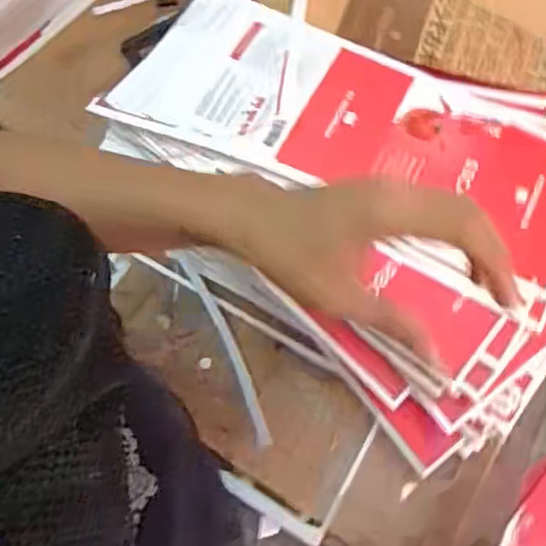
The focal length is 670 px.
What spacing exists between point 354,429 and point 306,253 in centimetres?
45.9

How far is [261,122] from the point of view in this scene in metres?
0.636

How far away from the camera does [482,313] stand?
57.1 cm

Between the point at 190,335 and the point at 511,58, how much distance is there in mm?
534

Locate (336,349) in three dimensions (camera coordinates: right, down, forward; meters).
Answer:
(0.063, 0.069, 0.643)

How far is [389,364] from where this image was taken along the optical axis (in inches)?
24.05

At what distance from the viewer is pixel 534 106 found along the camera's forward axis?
70.4 cm

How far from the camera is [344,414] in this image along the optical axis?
0.757m

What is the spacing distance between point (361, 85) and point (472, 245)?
1.255 feet

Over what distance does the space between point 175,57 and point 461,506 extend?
0.551m

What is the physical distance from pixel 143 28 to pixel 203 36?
0.880 ft

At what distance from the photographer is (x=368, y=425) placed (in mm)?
749

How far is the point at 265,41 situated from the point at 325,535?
52.3cm

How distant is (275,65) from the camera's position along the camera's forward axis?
0.658 metres

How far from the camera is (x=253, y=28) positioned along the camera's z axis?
67.7 centimetres

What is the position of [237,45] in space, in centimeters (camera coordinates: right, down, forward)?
(-3.4, -23.5, 67.1)

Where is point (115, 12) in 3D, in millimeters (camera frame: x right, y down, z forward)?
(-216, -365, 915)

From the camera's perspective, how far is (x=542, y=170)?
0.613 m
